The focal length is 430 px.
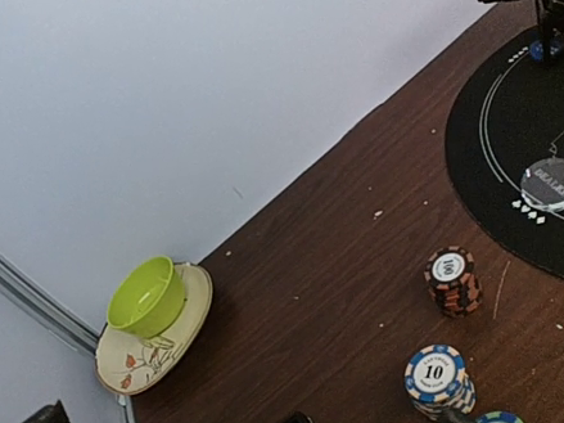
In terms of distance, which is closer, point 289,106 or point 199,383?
point 199,383

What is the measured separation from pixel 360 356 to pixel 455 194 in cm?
19.0

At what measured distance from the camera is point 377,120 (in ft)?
1.97

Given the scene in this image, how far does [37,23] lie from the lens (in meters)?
0.42

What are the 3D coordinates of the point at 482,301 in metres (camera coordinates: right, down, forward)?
(0.163, 0.072, 0.322)

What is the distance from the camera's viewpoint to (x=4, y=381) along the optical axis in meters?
0.38

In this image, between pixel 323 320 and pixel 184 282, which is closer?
pixel 323 320

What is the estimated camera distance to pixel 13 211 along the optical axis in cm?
48.8

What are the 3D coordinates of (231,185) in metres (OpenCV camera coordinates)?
(-0.069, -0.036, 0.595)

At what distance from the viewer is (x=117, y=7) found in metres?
0.46

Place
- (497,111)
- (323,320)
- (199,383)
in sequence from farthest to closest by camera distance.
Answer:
(497,111) > (199,383) > (323,320)

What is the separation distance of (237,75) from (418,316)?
372 millimetres

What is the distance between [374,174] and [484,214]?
6.65 inches

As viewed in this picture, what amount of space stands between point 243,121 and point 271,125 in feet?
0.14

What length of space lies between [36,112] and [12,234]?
0.17 m

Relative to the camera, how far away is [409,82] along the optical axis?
626 mm

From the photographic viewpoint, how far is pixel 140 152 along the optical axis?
1.741 feet

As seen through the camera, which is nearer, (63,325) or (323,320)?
(323,320)

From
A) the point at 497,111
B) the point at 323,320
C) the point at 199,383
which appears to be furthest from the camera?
the point at 497,111

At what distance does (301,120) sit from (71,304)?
42.3 cm

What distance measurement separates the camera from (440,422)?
91 mm

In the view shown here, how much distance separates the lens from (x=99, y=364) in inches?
19.75

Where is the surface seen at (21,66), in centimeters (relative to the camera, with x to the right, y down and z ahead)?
(-30.9, -17.6, 43.3)
